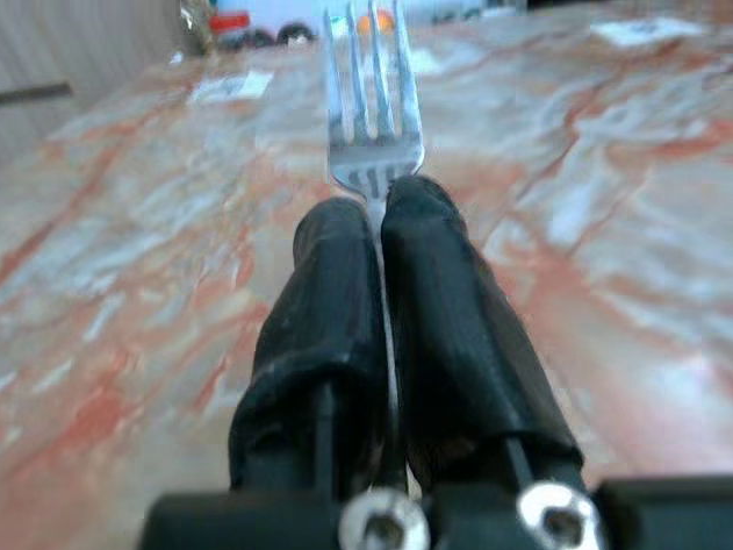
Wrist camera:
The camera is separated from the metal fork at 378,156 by 11.5 cm.
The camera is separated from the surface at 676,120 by 35.4 cm.
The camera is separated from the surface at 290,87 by 57.8 cm.
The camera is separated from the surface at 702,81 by 40.4 cm.
